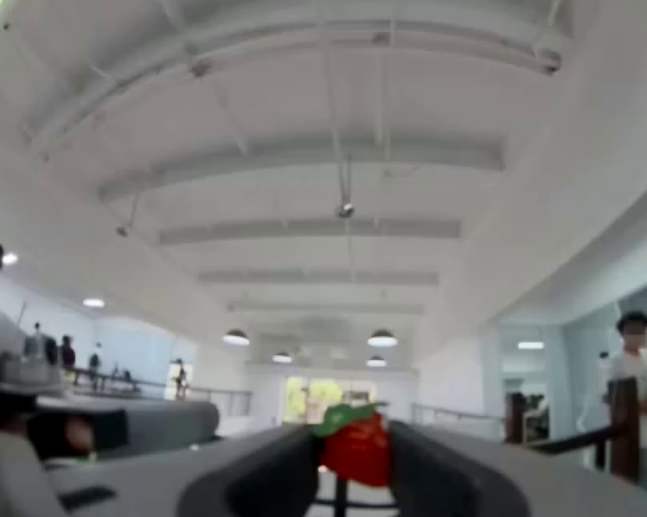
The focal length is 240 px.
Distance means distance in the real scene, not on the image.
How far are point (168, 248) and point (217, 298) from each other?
2300 millimetres

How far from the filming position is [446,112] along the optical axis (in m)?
2.203

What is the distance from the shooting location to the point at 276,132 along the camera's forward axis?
274.0 cm

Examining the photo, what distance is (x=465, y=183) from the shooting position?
2904 millimetres

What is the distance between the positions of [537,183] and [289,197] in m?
3.124

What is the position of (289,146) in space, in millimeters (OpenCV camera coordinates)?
(-424, -1356, 2898)

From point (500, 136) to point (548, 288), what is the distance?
68.45 inches

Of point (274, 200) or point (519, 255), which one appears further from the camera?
point (274, 200)

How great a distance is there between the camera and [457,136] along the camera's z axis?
2400 millimetres

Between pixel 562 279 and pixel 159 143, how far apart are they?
4.770m

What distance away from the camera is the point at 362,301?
20.799 ft

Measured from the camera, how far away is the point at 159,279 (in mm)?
5462

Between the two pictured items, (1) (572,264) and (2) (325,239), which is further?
(2) (325,239)

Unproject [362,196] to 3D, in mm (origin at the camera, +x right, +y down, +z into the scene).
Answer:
(550, -910, 3481)

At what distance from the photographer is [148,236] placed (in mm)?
4846

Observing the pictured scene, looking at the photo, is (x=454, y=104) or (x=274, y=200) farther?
(x=274, y=200)

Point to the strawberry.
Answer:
(356, 448)

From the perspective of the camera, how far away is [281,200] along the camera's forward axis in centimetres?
377.2
